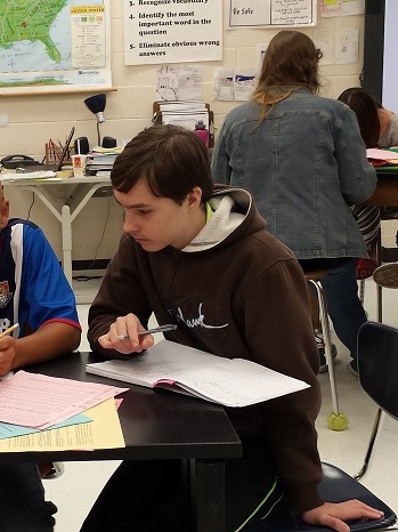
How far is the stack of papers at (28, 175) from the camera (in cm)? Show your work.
Edge pixels: (0, 176), (55, 176)
True size ≈ 29.6 cm
Size in the image = 55 - 0 = 55 px
Focal length ≈ 900 px
Distance = focal length × true size / size in the image = 900 × 29.6 / 55 = 484.4 cm
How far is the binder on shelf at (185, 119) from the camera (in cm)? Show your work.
Edge pixels: (152, 122), (213, 122)
True size ≈ 35.9 cm
Size in the image = 213 - 152 = 61 px
Distance = focal length × true size / size in the image = 900 × 35.9 / 61 = 529.7 cm
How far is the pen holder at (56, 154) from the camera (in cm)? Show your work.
Edge pixels: (44, 149), (72, 149)
True size ≈ 16.3 cm
Size in the image = 72 - 44 = 28 px
Distance = focal length × true size / size in the image = 900 × 16.3 / 28 = 523.9 cm
